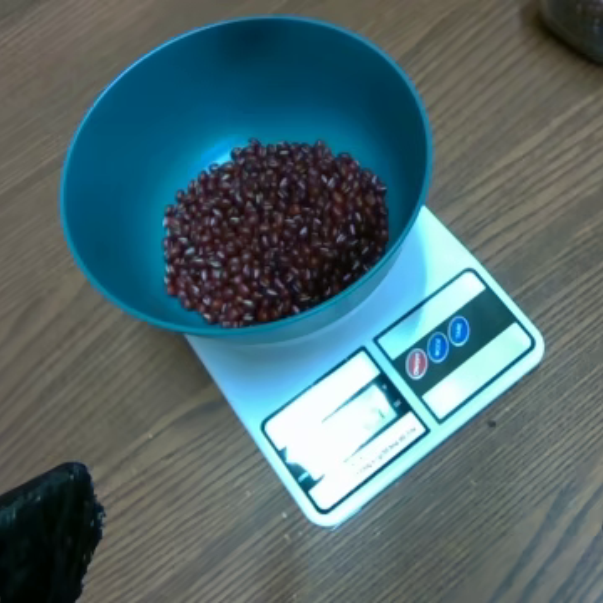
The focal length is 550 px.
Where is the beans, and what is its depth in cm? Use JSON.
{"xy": [275, 226], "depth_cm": 27.8}
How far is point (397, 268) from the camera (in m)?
0.304
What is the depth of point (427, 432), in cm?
27.5
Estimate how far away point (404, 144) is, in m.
0.267
